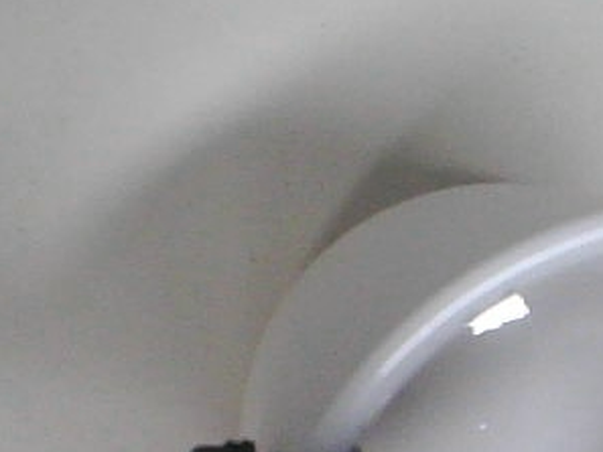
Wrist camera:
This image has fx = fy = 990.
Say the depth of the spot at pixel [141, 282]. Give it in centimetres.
18.1
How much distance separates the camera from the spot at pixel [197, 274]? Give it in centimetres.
18.3
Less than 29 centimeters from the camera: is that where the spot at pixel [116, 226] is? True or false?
True.
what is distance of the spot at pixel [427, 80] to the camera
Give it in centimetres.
19.1
